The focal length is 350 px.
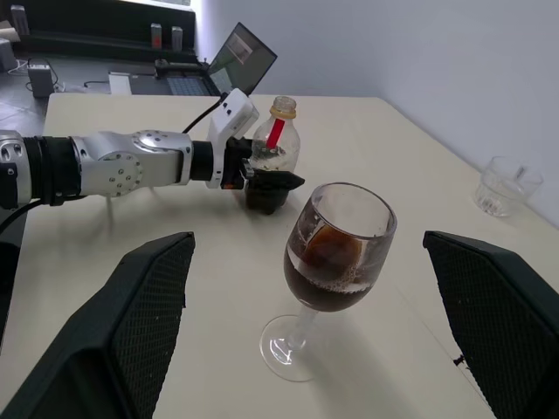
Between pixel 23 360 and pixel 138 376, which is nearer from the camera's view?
pixel 138 376

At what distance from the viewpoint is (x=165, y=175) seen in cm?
39.3

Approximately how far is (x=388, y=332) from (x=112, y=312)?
35.6 centimetres

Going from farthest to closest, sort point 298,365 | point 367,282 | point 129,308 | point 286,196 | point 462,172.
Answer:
point 462,172 → point 286,196 → point 298,365 → point 367,282 → point 129,308

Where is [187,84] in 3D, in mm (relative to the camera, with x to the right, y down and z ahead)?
(-252, -363, 1001)

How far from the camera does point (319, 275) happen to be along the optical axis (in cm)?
22.9

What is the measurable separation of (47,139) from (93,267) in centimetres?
13.3

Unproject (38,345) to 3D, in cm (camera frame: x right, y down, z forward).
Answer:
(-19.9, 11.5, 28.9)

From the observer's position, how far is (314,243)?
0.23m

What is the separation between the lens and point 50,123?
55.3 cm

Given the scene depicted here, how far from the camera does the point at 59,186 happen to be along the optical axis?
0.33 meters

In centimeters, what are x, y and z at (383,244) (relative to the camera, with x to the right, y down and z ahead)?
(7.0, 2.3, 21.9)

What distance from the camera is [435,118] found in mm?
786

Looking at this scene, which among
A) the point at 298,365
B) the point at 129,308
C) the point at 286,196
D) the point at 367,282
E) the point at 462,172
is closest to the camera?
the point at 129,308

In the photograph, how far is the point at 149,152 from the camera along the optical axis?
0.36 meters

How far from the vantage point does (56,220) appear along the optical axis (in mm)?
394

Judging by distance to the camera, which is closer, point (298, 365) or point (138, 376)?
point (138, 376)

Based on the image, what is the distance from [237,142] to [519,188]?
49.4 cm

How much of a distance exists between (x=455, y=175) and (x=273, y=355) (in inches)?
22.39

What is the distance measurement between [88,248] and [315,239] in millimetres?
271

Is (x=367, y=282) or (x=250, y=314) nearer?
(x=367, y=282)

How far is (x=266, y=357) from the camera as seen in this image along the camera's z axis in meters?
0.32

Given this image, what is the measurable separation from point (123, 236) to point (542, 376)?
39.9cm
